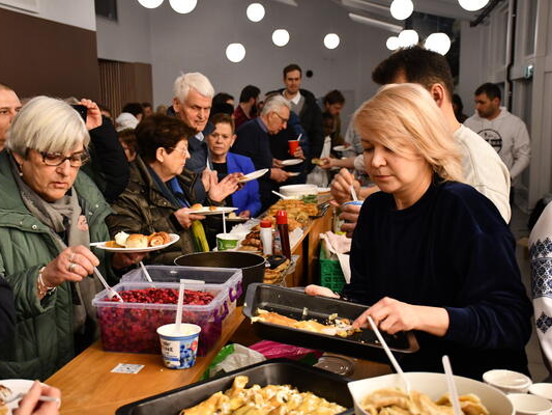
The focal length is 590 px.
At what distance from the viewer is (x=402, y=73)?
2.57m

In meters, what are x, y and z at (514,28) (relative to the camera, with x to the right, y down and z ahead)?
(4.69, -3.52, 11.69)

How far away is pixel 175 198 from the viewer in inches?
131

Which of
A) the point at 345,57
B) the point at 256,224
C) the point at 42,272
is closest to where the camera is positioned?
the point at 42,272

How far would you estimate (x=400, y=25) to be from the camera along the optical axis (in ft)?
51.1

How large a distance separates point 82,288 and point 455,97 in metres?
7.05

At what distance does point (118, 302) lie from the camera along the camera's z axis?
197 cm

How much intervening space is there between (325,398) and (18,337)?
48.6 inches

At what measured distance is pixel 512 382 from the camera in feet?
4.55

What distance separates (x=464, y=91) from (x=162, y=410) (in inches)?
629

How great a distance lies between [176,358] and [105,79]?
11.4m

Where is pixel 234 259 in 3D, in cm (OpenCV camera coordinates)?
(-18, 23, 261)

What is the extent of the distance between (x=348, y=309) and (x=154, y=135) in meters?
1.76

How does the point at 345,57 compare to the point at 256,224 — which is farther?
the point at 345,57

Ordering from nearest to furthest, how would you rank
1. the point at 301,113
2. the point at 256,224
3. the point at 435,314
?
1. the point at 435,314
2. the point at 256,224
3. the point at 301,113

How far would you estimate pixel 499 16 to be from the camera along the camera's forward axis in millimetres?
13932

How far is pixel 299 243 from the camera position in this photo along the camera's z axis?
12.5 ft

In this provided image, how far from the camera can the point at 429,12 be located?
13.8m

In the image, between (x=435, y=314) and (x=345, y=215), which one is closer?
(x=435, y=314)

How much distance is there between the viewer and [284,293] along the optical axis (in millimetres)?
2089

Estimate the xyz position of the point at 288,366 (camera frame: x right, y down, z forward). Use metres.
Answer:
(0.04, 0.46, 1.70)

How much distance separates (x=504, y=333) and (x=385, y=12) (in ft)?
44.8

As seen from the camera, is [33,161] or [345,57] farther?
[345,57]
